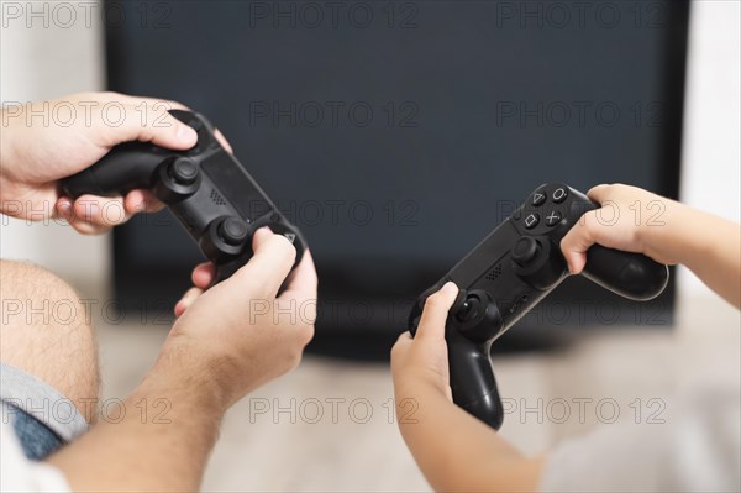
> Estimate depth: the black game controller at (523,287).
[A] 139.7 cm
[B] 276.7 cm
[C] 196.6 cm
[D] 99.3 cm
[D]
